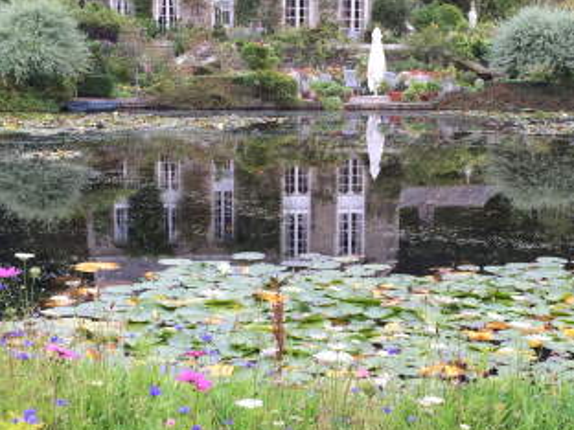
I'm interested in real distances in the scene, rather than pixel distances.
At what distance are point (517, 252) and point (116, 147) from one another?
29.4 ft

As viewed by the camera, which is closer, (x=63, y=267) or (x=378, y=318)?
(x=378, y=318)

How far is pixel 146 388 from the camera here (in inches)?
143

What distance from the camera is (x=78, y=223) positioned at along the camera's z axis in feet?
29.2

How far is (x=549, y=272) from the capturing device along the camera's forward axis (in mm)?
6648

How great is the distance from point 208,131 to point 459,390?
48.2 ft

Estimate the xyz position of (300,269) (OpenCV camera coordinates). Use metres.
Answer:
(0.11, 0.41, 6.96)

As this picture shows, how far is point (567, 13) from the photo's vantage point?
25486 mm

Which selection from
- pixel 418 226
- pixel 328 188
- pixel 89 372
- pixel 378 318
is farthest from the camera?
pixel 328 188

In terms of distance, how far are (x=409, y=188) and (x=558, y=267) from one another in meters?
4.45

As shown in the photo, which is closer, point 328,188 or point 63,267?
point 63,267

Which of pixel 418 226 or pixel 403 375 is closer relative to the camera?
pixel 403 375

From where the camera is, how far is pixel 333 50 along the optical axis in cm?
2990

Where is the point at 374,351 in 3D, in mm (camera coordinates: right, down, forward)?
(448, 699, 4728)

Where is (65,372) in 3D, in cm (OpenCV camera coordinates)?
(-84, 60, 363)

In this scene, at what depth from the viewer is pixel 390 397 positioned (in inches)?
145

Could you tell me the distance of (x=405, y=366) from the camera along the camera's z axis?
4.48 metres

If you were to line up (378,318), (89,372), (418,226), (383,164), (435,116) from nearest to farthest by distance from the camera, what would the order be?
(89,372)
(378,318)
(418,226)
(383,164)
(435,116)

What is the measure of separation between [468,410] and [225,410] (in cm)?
92

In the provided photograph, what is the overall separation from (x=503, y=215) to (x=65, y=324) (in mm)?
5490

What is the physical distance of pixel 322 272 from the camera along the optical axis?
674cm

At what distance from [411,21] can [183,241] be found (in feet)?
98.1

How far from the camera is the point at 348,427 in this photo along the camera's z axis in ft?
10.5
